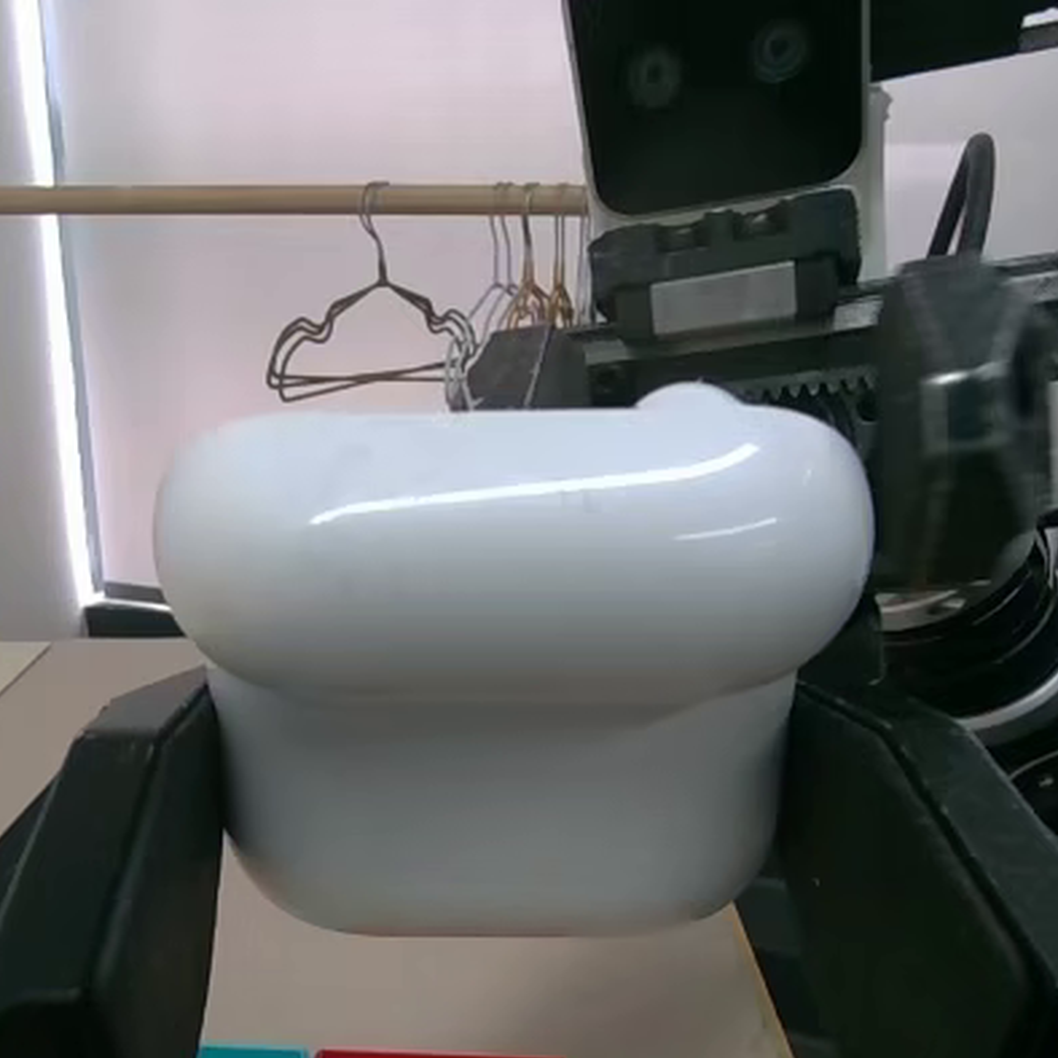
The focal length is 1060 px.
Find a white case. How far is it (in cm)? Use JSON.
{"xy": [511, 672], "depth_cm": 7.8}
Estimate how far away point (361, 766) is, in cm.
8.9
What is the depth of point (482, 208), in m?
0.944
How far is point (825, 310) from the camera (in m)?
0.139
